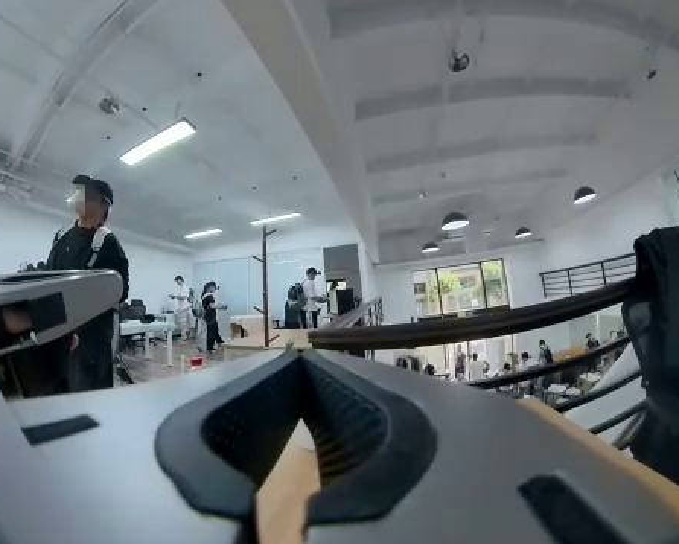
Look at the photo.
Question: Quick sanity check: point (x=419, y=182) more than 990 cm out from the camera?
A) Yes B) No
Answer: B

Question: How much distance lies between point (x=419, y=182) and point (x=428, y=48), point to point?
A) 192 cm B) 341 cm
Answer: B

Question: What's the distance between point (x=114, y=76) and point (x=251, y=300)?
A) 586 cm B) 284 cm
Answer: A

